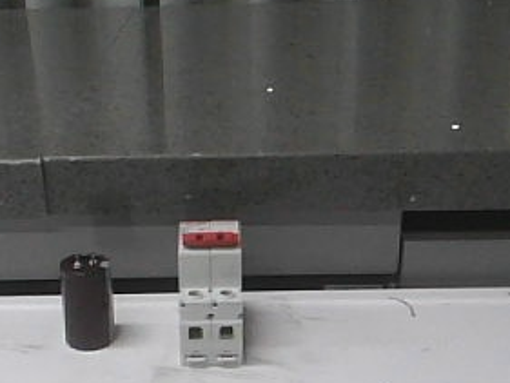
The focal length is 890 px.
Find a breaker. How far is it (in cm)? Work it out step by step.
Pixel: (207, 242)
Edge pixels: (208, 222), (212, 364)
Apparent size = sqrt((212 - 208)^2 + (364 - 222)^2) = 142 px
Actual size ≈ 8.0 cm
Distance from the camera = focal length * actual size / apparent size = 890 * 8.0 / 142 = 50.1 cm
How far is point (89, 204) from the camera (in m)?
0.574
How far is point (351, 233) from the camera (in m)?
0.575
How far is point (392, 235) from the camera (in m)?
0.575
